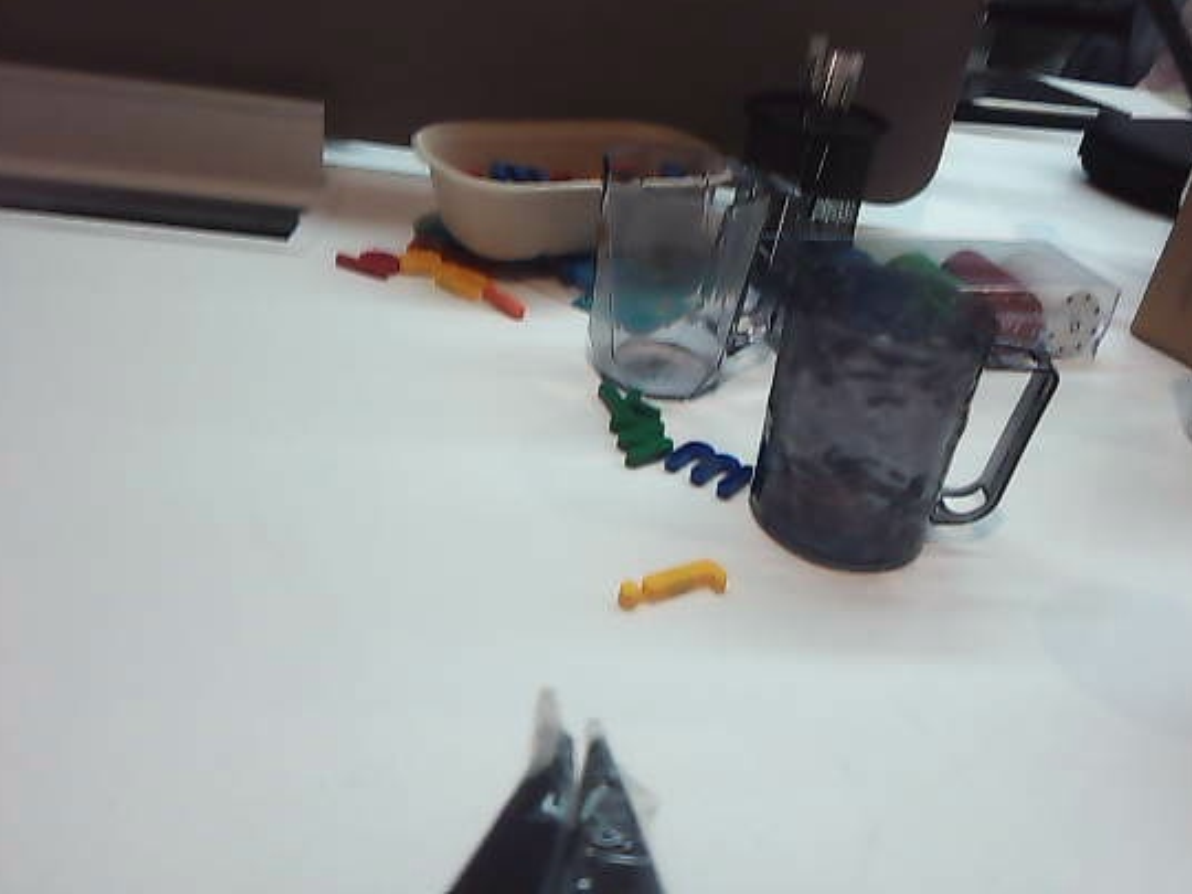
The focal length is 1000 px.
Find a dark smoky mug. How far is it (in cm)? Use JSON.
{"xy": [888, 347], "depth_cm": 34.4}
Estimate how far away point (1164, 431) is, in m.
0.53
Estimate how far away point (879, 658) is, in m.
0.35
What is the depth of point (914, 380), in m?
0.35
